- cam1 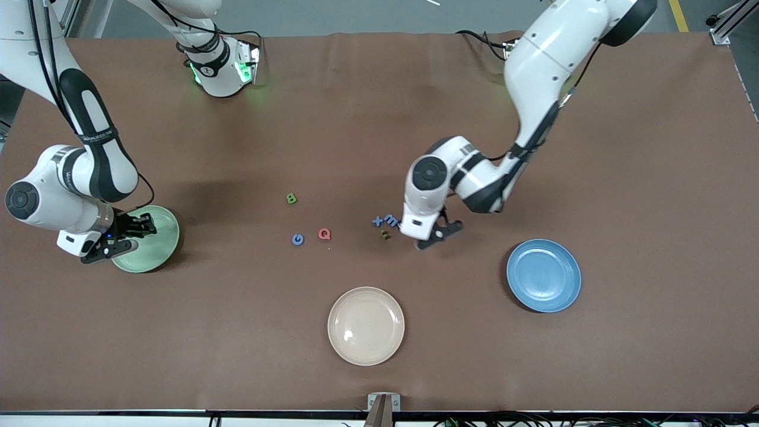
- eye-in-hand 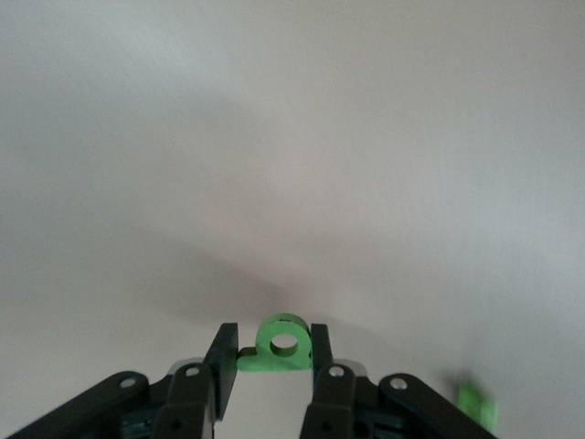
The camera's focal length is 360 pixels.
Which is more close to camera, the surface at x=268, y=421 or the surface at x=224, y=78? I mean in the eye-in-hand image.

Going with the surface at x=224, y=78.

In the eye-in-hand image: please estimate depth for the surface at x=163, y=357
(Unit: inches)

Roughly 7.6 in.

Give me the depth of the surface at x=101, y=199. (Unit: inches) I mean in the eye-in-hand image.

The surface at x=101, y=199 sits about 7.1 in away.

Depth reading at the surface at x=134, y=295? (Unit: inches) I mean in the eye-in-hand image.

Roughly 7.4 in from the viewpoint.

